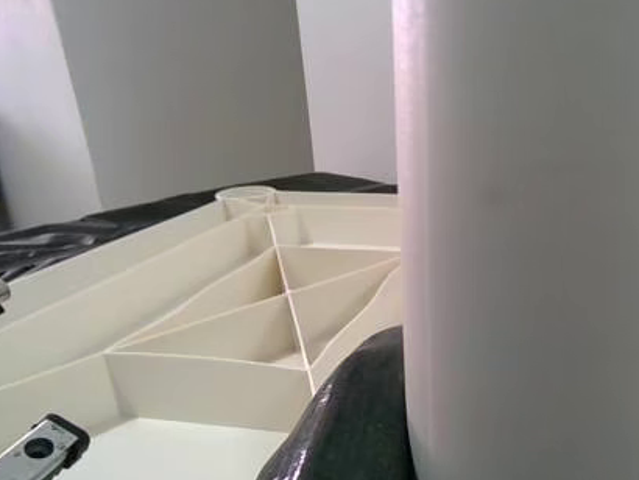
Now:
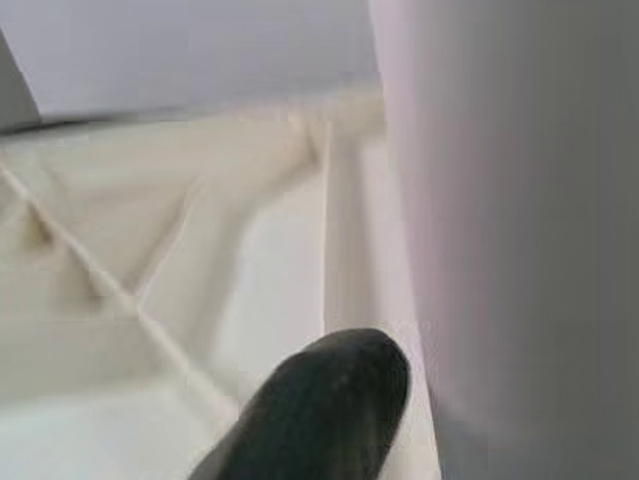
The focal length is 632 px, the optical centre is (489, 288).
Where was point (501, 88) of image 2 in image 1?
[485, 156]
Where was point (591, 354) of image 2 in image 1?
[542, 442]
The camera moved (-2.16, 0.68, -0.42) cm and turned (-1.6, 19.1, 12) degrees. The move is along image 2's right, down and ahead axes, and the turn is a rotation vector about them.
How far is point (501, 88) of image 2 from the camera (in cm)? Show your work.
In image 1: (485, 156)
Lens distortion: small
With the camera's turn undone = (485, 156) rotated by (1.6, -19.1, -12) degrees = (234, 155)
Shift in x = 234 − 501 = -267 px
Pixels from centre = 234 − 489 = -255 px
Depth = (focal length × move right − pixels from centre × move ahead) / shift = (632 × (-2.16) − (-255) × (-0.42)) / (-267) = (-1365.12 − 107.1) / (-267) = -1472.22 / (-267) = 5.5 cm
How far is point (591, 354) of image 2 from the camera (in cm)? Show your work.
In image 1: (542, 442)
Lens distortion: small
With the camera's turn undone = (542, 442) rotated by (1.6, -19.1, -12) degrees = (360, 434)
Shift in x = 360 − 591 = -231 px
Pixels from centre = 360 − 489 = -129 px
Depth = (focal length × move right − pixels from centre × move ahead) / shift = (632 × (-2.16) − (-129) × (-0.42)) / (-231) = (-1365.12 − 54.18) / (-231) = -1419.3 / (-231) = 6.1 cm
